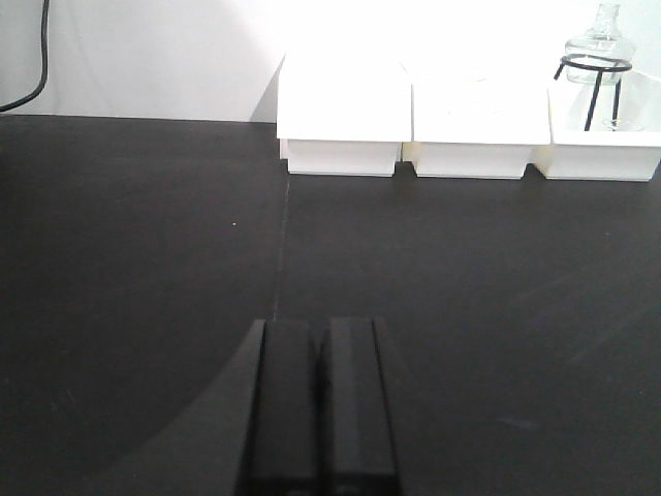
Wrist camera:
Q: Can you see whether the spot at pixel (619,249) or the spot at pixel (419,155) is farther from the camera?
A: The spot at pixel (419,155)
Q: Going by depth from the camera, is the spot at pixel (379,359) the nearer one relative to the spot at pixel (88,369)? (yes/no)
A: Yes
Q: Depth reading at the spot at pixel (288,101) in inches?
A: 23.0 in
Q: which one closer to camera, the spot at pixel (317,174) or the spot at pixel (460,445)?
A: The spot at pixel (460,445)
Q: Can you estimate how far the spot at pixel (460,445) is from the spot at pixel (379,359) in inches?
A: 8.8 in
